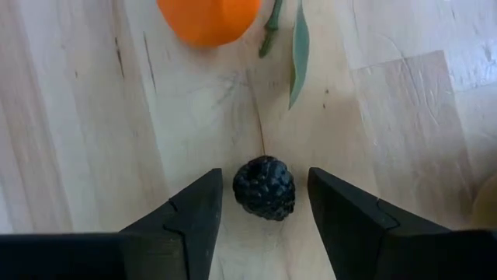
Input: does the camera sit more than 5cm from the green leaf at (300, 54)
True or false?
Output: True.
Input: how far away is the black berry at (264, 187) from the camera in this shot
(Unit: centimetres)
Output: Approximately 9.0cm.
Input: Camera-to-point at (124, 134) range (centimetres)?
Output: Approximately 10.9cm.
Input: Which lies at a shorter distance from the camera: the point at (81, 199) or the point at (210, 251)?
Output: The point at (210, 251).
Input: I'd like the distance from the camera to the point at (344, 40). (Unit: centimetres)
Output: Approximately 11.1cm.
Input: What distance separates the point at (60, 231) from the camera (centimetres)?
Output: Approximately 10.8cm.
